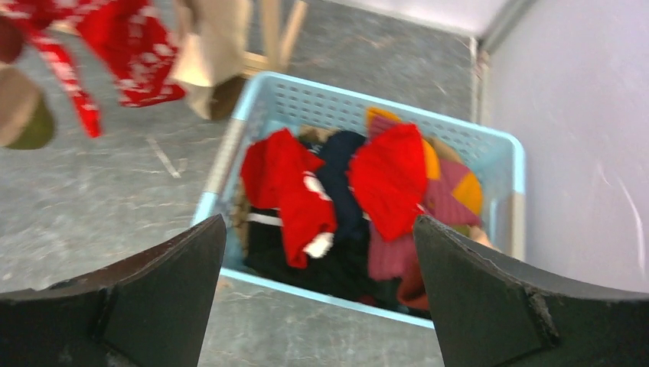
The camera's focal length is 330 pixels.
what is distance of the surface at (633, 121) to the camera
(in millimeters) Tell me briefly. -> Relative to the camera, the surface at (633, 121) sits at a depth of 257 millimetres.
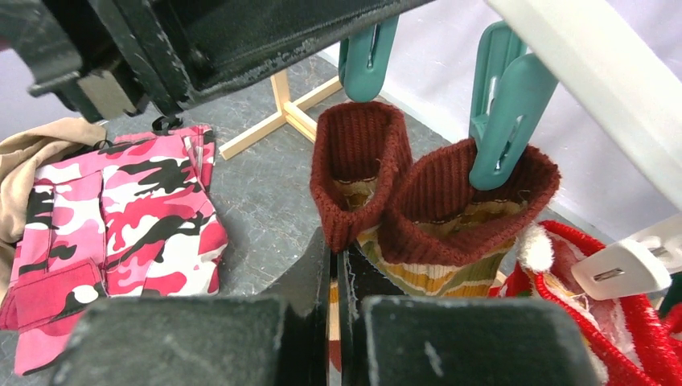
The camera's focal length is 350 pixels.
what is distance of the surface at (305, 301) to the camera
(in millimeters) Tell me briefly. -> Relative to the camera, the surface at (305, 301) sits at a depth of 73 millimetres.
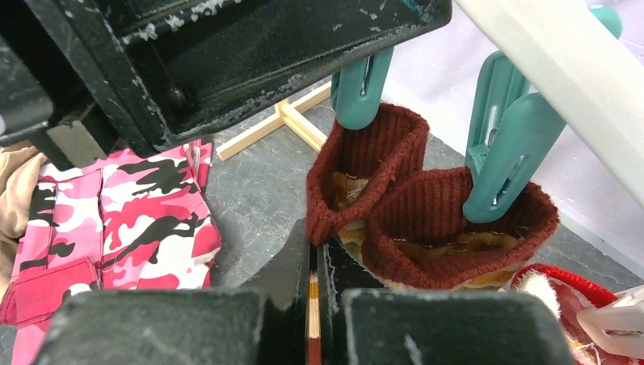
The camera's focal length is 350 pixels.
what is distance of the surface at (365, 65) to the camera
(in millimeters) Tell me briefly. -> Relative to the camera, the surface at (365, 65) sits at a depth of 104 millimetres.
